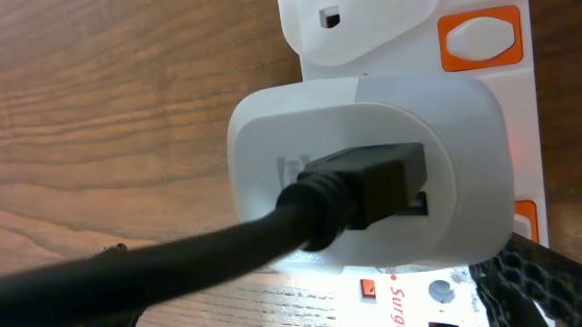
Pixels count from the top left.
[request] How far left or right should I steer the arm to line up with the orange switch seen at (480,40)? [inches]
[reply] 2.0 inches to the right
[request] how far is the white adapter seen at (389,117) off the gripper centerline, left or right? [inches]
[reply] 0.8 inches to the right
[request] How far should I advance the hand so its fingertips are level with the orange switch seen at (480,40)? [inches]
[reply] Roughly 0.9 inches
